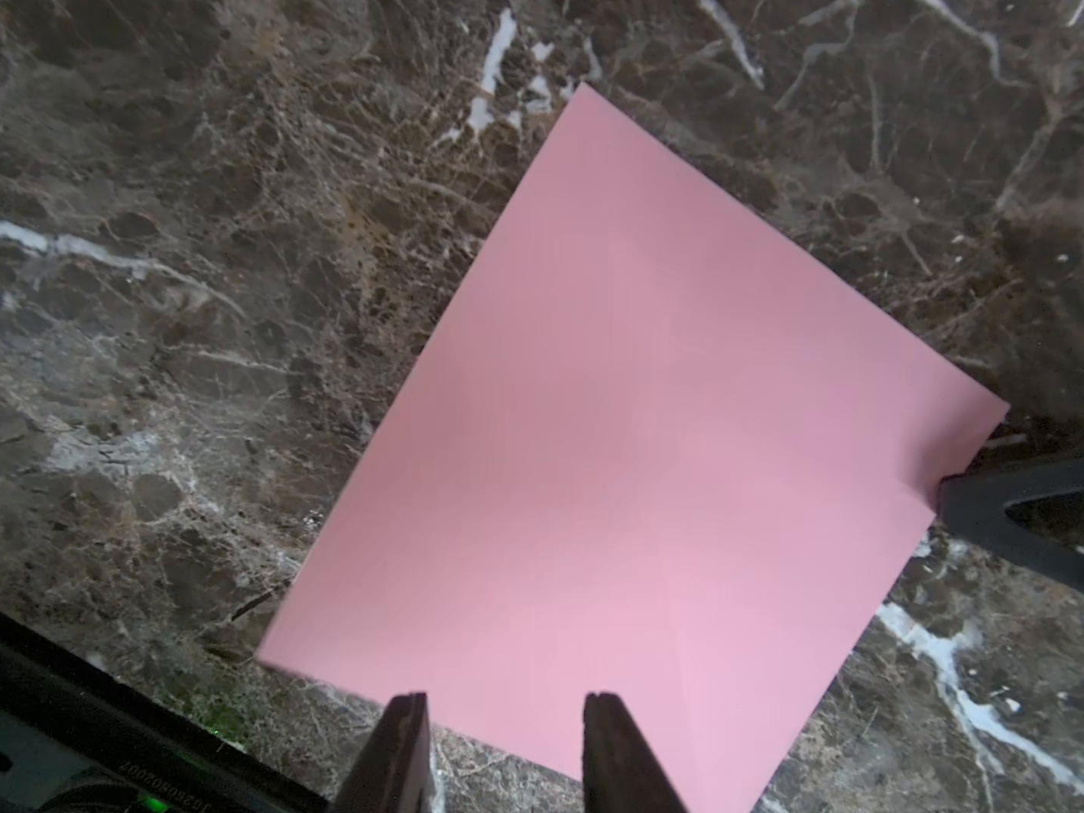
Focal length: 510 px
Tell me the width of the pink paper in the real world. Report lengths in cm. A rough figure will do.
19 centimeters
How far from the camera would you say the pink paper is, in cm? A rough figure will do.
19 centimeters
